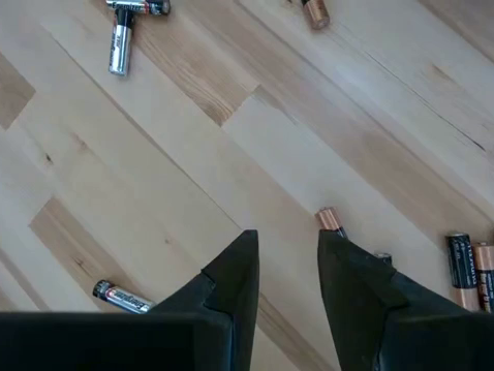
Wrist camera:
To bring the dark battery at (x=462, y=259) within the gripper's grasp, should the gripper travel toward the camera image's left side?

no

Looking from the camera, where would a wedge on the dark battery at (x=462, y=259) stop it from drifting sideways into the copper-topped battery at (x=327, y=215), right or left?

left

